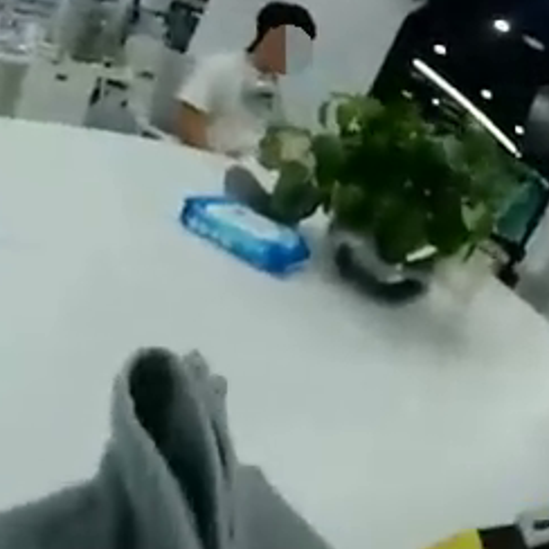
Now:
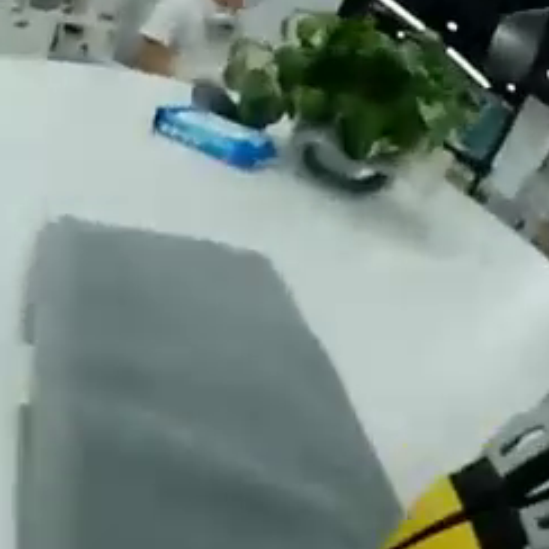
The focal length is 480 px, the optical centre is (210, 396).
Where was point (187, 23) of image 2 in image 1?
[226, 90]
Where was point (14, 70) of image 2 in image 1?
[47, 140]
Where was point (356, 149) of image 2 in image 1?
[392, 252]
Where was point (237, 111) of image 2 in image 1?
[270, 203]
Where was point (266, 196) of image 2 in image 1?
[297, 303]
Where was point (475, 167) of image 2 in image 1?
[507, 248]
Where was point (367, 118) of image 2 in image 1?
[406, 219]
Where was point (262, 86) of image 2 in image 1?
[297, 177]
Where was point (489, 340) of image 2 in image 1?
[515, 468]
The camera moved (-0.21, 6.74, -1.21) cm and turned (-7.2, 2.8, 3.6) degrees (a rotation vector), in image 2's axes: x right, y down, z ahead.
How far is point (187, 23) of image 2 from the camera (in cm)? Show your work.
Match in image 1: (226, 90)
Lens distortion: too large to triangulate
Estimated depth ≈ 139.7 cm
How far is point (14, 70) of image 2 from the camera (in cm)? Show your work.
Match in image 1: (47, 140)
Lens distortion: too large to triangulate
Estimated depth ≈ 69.3 cm
